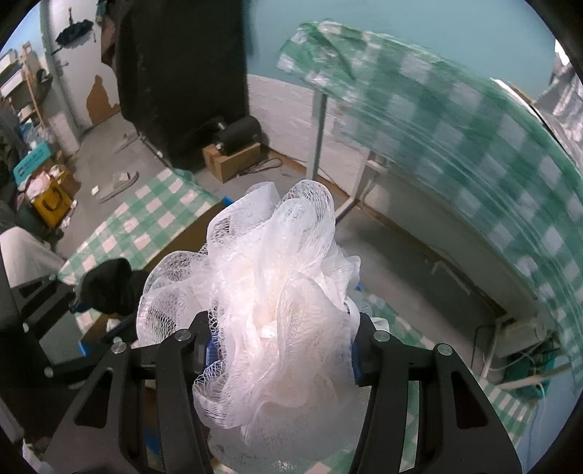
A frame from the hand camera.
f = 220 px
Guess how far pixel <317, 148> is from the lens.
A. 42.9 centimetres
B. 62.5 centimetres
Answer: A
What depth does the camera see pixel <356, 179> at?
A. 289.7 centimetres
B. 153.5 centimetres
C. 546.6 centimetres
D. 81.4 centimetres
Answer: D
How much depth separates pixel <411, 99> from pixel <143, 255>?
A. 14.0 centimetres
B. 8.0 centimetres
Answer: A
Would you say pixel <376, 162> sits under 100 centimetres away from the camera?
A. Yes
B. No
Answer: A
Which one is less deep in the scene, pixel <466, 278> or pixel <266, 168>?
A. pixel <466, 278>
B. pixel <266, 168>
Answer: A
